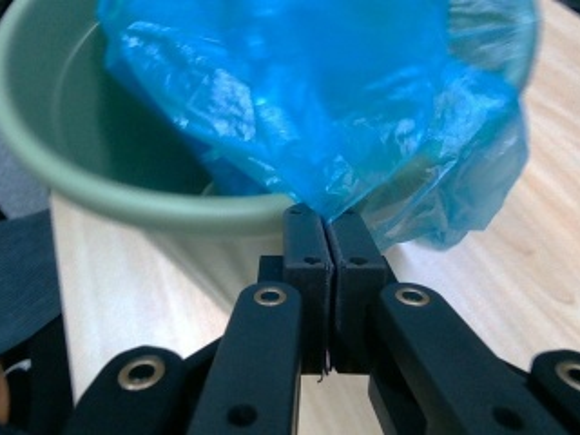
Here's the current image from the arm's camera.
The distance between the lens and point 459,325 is 6.4 cm.
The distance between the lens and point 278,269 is 9.1 cm.
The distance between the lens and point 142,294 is 30.8 cm.
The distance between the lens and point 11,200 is 114.7 cm.
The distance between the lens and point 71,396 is 29.5 cm.
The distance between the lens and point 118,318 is 29.9 cm.
